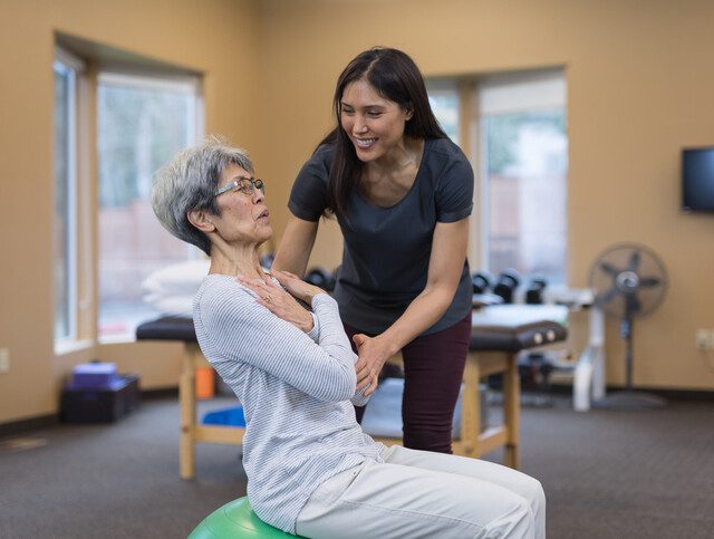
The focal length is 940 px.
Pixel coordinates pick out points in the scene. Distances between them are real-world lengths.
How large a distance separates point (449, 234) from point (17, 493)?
221cm

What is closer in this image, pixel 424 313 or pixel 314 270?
pixel 424 313

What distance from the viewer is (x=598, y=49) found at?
559 cm

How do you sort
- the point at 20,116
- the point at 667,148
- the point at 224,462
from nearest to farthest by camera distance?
the point at 224,462 → the point at 20,116 → the point at 667,148

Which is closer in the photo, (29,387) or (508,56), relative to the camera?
(29,387)

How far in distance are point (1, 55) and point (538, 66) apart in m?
3.08

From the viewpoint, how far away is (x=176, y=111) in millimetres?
5918

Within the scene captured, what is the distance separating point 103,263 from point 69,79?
108 cm

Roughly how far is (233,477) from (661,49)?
3.59 metres

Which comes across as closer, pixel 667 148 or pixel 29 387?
pixel 29 387

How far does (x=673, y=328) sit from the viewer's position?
5449mm

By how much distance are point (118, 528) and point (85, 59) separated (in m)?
3.33

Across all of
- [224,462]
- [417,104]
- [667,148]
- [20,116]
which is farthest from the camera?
[667,148]

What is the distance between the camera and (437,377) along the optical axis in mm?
1950

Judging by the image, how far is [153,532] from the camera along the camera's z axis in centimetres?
281

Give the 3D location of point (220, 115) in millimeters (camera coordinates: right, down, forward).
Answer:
(-862, -971, 5902)

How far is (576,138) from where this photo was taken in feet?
18.5

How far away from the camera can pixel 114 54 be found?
5.33 m

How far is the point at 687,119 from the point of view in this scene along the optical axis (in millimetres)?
5402

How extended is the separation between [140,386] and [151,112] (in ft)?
5.55

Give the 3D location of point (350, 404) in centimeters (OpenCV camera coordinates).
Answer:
(-1, 23, 162)

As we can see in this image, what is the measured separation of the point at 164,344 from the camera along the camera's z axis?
18.6ft

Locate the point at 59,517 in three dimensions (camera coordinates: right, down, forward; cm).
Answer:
(-96, 80, 303)
